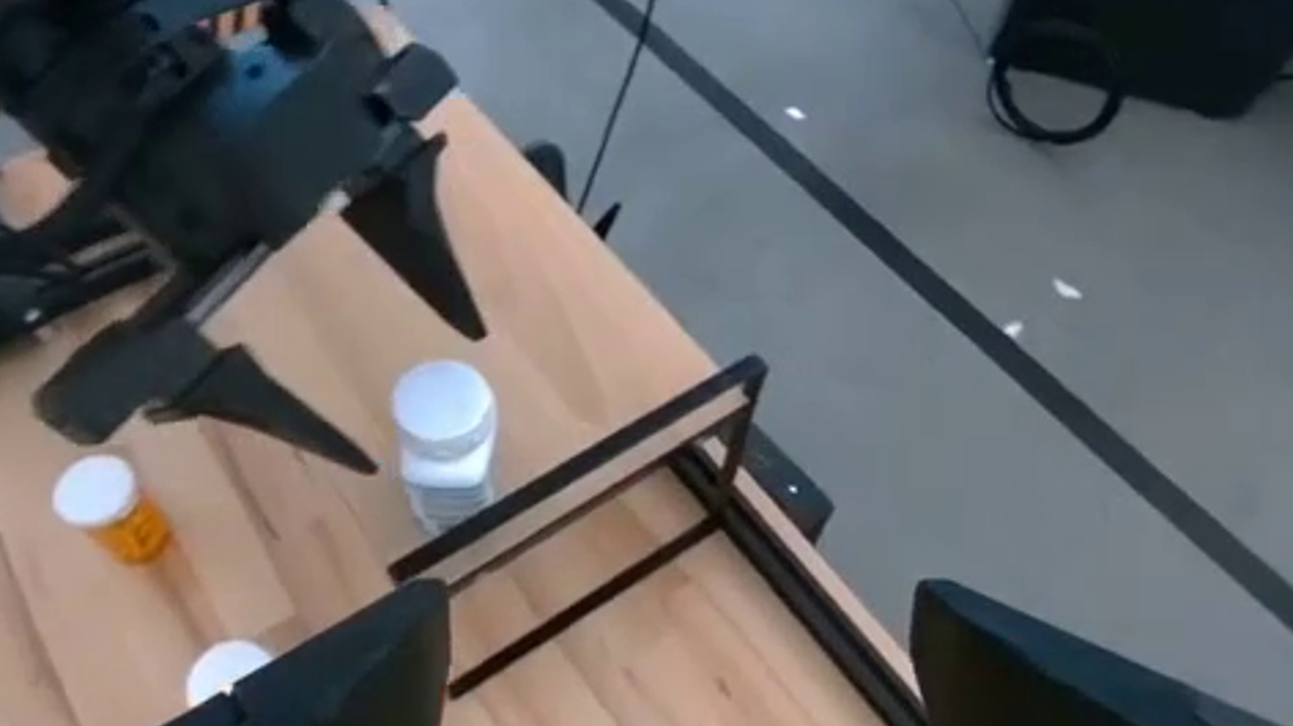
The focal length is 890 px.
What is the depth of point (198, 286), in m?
0.285
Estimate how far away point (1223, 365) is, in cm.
174.2
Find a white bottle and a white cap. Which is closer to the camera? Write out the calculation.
White bottle: at (445, 409), depth ≈ 35.3 cm
White cap: at (94, 491), depth ≈ 50.9 cm
Comparison: 35.3 < 50.9
Closer to the camera: white bottle
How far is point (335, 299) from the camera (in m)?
0.486
